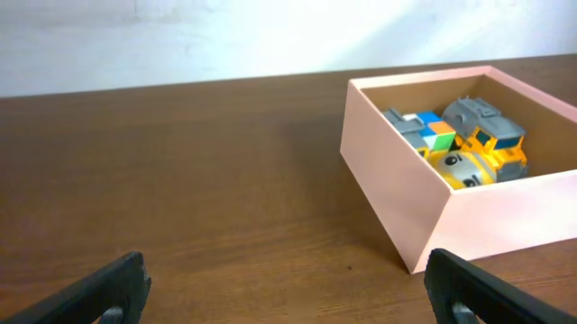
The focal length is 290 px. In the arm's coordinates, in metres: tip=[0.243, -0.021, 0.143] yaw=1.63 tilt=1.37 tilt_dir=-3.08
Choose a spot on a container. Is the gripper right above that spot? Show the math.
Container: pixel (406, 207)
Where the gripper would land: below the image
Gap right in the image ≈ 0.102 m
Gap up in the image ≈ 0.122 m
Image right, in the arm's axes = (cos(yaw), sin(yaw)) = (cos(1.63), sin(1.63)) = (-0.059, 0.998)
Image up, in the arm's axes = (-sin(yaw), cos(yaw)) = (-0.998, -0.059)
Move = gap right × image right + gap up × image up = 0.102 × (-0.059, 0.998) + 0.122 × (-0.998, -0.059) = (-0.128, 0.095) m
Target = tip + move = (0.243, -0.021) + (-0.128, 0.095) = (0.115, 0.074) m
Distance to move = √((-0.128)² + 0.095²) = 0.159 m
Lined up (within 0.02 m)? 0.159 ≥ 0.02, so no
